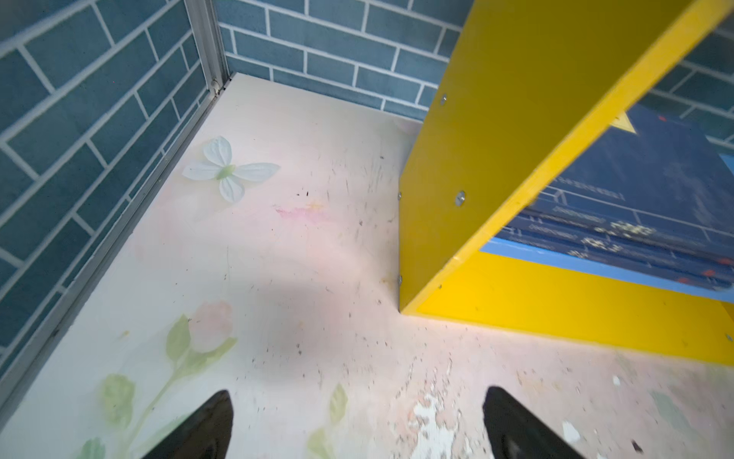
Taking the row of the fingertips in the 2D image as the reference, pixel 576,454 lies below it.
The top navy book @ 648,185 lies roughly 22.1 cm from the fingertips.
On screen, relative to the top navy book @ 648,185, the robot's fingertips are lower.
